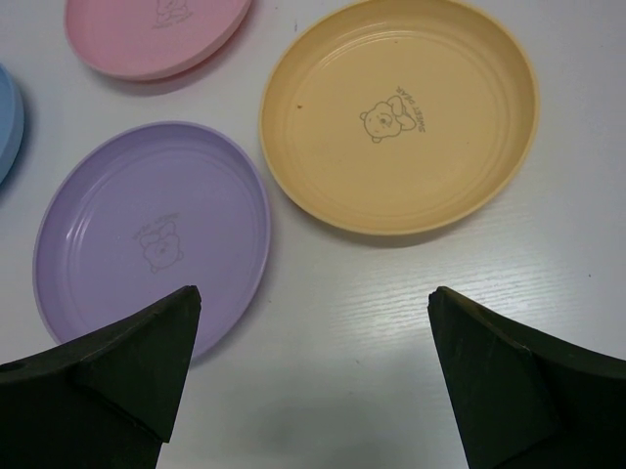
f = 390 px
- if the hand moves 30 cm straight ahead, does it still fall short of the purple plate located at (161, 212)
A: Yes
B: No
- B
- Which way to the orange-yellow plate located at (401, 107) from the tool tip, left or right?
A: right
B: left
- A
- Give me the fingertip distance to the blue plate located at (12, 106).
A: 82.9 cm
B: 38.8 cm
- B
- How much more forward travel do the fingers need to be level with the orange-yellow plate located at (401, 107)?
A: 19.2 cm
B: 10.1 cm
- A
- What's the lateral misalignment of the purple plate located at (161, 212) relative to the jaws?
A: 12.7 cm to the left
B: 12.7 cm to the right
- A
